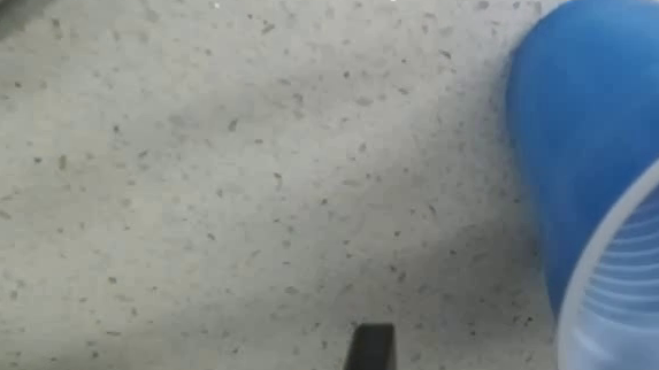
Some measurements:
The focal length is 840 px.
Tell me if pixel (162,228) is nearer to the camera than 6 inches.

nope

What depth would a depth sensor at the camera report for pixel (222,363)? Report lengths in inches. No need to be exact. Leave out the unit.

11

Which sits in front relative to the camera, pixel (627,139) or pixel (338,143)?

pixel (627,139)

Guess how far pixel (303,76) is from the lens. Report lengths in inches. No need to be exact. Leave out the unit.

10

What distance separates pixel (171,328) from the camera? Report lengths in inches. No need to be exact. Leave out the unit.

11

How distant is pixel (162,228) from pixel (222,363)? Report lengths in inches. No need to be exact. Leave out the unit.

2

